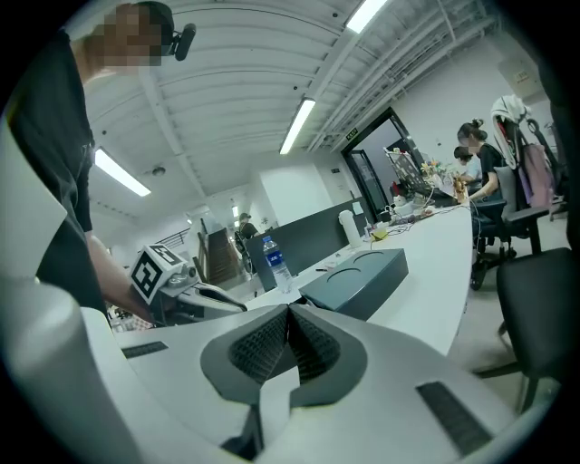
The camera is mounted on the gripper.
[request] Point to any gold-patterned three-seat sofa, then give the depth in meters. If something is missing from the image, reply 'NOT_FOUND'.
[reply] NOT_FOUND
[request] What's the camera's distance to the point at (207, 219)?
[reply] 3.80 meters
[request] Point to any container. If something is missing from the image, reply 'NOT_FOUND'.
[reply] (358, 275)
